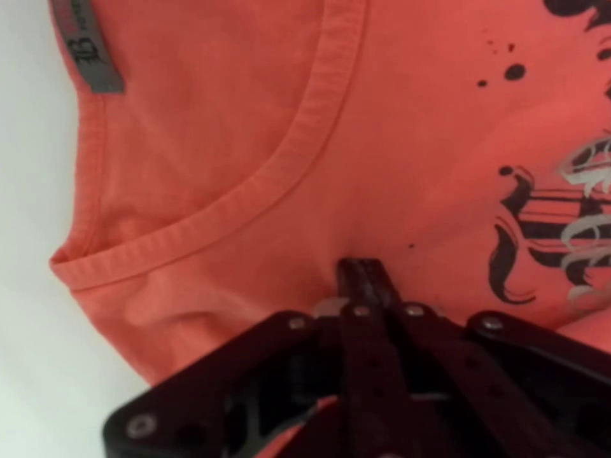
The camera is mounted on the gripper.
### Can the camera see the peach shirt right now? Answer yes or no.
Yes

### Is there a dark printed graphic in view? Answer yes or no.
Yes

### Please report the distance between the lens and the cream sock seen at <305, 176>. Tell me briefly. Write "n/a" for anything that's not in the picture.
n/a

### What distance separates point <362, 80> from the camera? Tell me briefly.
Point <362, 80> is at a depth of 14.7 cm.

